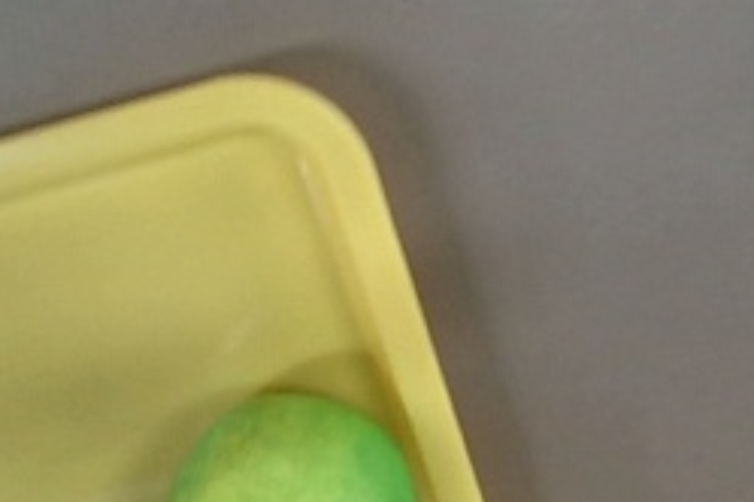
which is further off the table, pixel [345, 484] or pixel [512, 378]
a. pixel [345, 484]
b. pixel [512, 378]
a. pixel [345, 484]
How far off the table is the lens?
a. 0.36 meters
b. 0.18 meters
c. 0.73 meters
a. 0.36 meters
